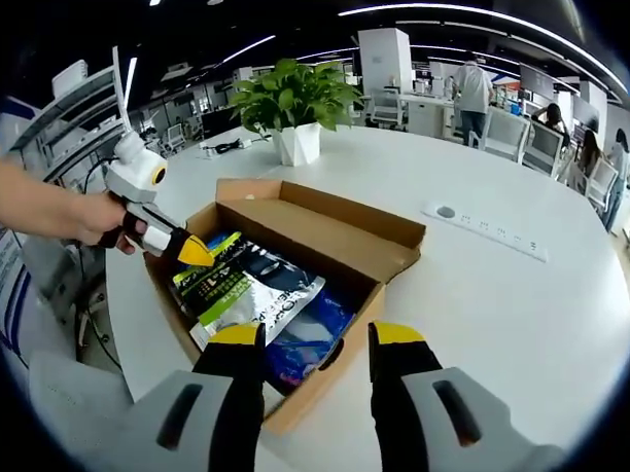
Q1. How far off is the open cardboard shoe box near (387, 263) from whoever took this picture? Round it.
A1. 22 cm

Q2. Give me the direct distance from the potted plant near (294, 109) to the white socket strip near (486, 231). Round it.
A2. 54 cm

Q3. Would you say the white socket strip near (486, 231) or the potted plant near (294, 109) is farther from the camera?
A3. the potted plant

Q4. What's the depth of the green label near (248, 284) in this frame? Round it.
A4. 22 cm

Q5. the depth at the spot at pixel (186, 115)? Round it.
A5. 478 cm

